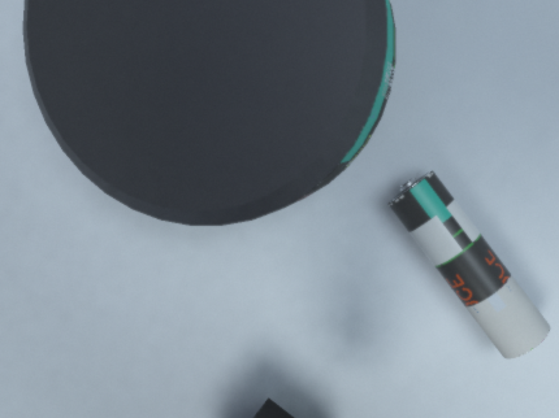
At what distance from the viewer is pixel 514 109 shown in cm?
14.8

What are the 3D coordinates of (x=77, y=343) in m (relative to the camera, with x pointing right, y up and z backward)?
(-0.062, -0.041, -0.190)

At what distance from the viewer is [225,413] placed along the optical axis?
0.180 meters

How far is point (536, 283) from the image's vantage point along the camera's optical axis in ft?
0.499

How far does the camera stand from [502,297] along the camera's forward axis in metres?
0.141

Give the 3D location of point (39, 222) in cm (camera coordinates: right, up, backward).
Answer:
(-7.2, -0.4, -18.8)

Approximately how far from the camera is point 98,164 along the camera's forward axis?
0.463 feet

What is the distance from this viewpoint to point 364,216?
16.2 cm

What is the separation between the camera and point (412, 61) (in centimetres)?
15.4

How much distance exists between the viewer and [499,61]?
0.148 m
